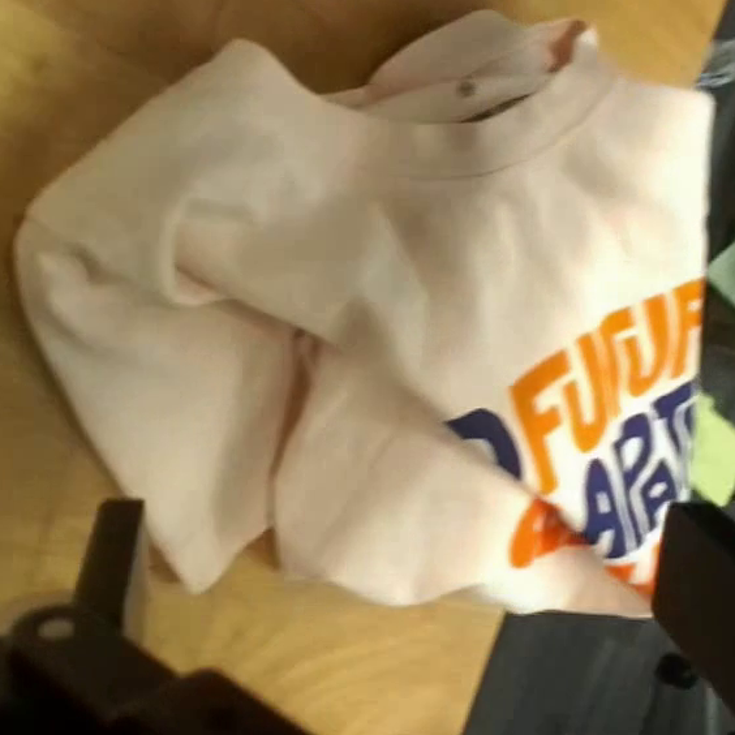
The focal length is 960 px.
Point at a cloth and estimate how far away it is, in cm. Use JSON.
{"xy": [362, 280], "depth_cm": 28.8}
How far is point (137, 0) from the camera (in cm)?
29.7
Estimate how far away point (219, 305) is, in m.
0.31
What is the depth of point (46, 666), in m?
0.11
